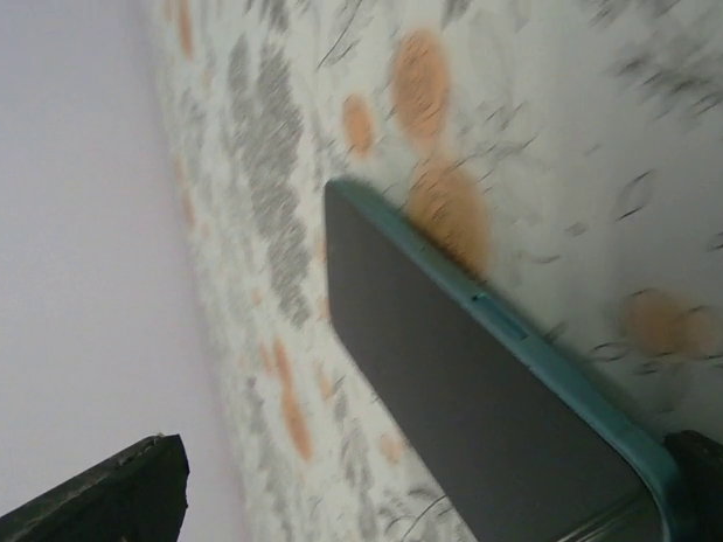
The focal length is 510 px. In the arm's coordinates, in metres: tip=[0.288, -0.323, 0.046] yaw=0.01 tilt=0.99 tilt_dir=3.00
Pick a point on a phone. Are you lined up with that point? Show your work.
Phone: at (560, 479)
Spot straight below the gripper: (537, 410)
Gap right in the picture ≈ 0.007 m
Gap up in the picture ≈ -0.014 m
Picture right, in the arm's axes = (cos(yaw), sin(yaw)) = (cos(0.01), sin(0.01)) = (1.000, 0.010)
Picture up, in the arm's axes = (-sin(yaw), cos(yaw)) = (-0.010, 1.000)
Move = gap right × picture right + gap up × picture up = 0.007 × (1.000, 0.010) + (-0.014) × (-0.010, 1.000) = (0.007, -0.014) m
Target = tip + move = (0.288, -0.323) + (0.007, -0.014) = (0.295, -0.337) m
Distance to move = √(0.007² + (-0.014)²) = 0.016 m
Lined up (within 0.02 m)? 0.016 < 0.02, so yes
